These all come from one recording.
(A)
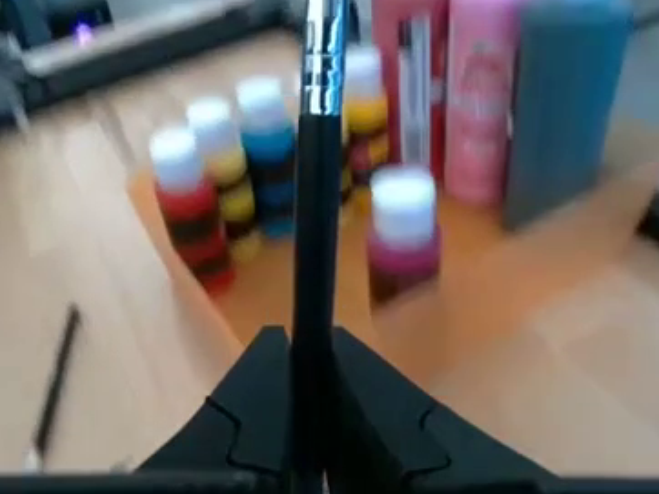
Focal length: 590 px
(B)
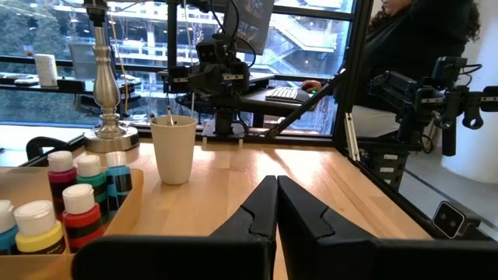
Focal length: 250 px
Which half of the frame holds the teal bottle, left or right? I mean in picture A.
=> right
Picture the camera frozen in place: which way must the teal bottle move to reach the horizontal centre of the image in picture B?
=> right
